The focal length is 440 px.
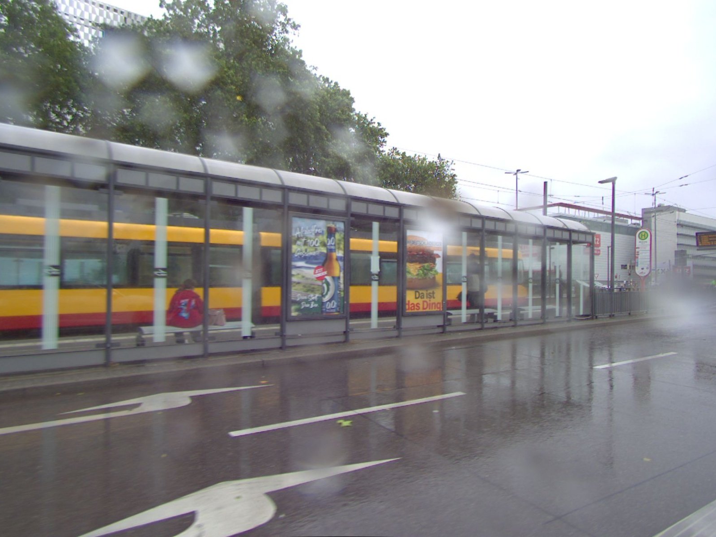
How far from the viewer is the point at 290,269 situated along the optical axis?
785 cm

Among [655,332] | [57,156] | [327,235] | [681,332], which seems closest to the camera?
[57,156]

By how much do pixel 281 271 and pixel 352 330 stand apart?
6.39 feet

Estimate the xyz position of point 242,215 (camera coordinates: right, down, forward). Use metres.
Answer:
(-1.94, -0.85, 7.32)

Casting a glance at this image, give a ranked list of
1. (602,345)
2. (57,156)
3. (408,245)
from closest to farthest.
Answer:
(57,156) → (408,245) → (602,345)

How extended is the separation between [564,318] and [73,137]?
41.3ft

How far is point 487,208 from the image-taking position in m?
11.7

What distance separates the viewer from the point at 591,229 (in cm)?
1428

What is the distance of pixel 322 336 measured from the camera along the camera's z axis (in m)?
8.22

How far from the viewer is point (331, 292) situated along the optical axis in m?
8.34

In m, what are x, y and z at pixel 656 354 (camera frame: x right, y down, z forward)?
(5.49, 1.53, 8.30)

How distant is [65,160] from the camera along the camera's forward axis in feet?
18.9

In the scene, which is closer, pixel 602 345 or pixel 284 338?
pixel 284 338

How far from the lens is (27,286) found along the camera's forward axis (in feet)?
35.2

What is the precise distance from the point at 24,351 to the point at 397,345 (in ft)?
20.2

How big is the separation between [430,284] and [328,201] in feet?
10.3

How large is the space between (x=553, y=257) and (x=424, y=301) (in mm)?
5473

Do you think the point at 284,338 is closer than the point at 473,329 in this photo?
Yes

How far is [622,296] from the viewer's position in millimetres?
15732

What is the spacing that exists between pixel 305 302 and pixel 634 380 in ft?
49.5

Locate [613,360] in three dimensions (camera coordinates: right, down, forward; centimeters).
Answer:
(439, 152, 774)

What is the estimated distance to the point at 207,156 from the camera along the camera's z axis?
290 inches
